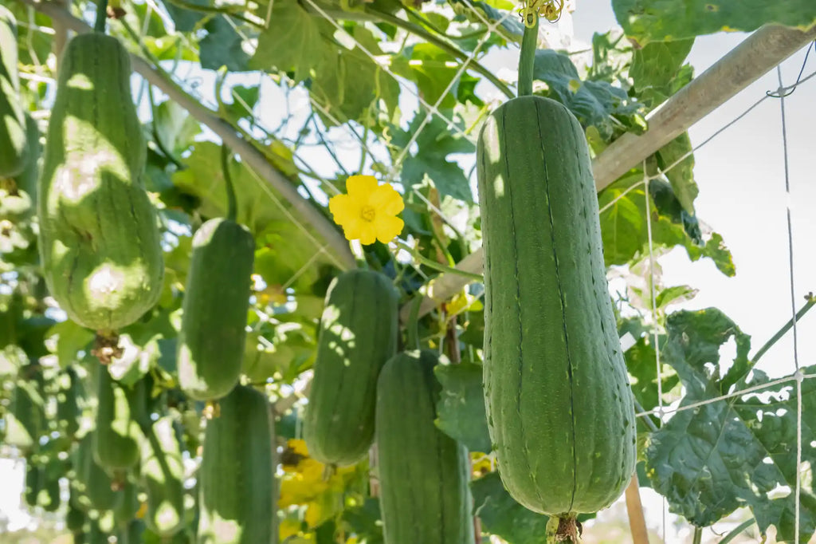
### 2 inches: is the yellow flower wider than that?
yes

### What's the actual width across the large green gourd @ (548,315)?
3.7 inches, roughly.

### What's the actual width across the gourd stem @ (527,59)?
My estimate is 0.5 inches.

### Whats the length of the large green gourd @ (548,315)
It measures roughly 12.2 inches.

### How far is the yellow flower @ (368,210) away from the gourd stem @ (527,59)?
Approximately 9.6 inches.

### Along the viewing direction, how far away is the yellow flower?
I'd estimate 49.0 inches.

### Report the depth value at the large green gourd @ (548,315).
The large green gourd @ (548,315) sits about 39.1 inches away.

